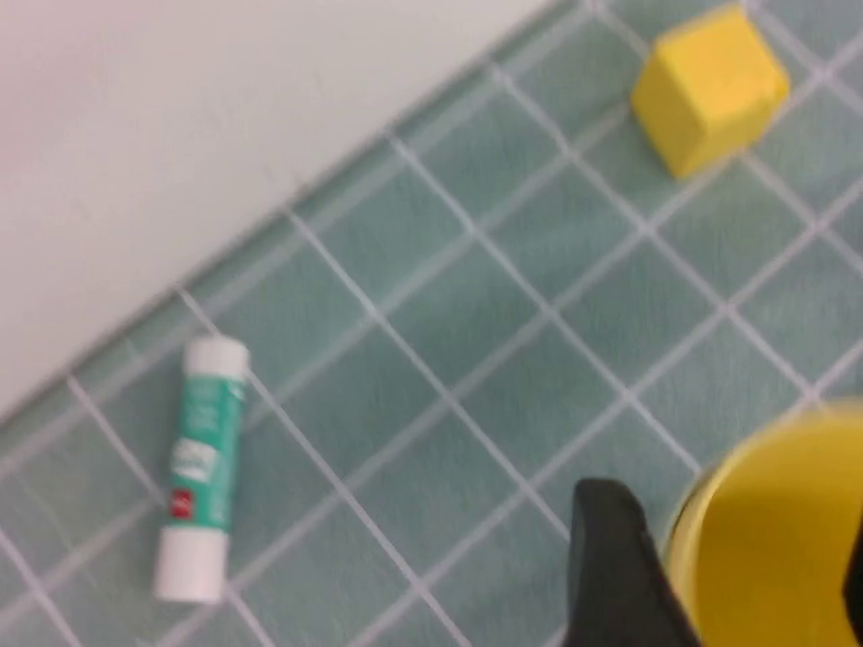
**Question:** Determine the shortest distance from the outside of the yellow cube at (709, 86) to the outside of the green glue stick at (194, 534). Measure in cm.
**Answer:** 17.1cm

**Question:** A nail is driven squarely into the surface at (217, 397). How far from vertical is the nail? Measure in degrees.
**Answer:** 30°

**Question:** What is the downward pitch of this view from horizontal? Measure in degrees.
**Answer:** 72°

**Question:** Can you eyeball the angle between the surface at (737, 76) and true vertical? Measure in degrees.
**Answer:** 86°

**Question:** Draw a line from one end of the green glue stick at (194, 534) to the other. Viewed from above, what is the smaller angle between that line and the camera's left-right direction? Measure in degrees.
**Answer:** 88°

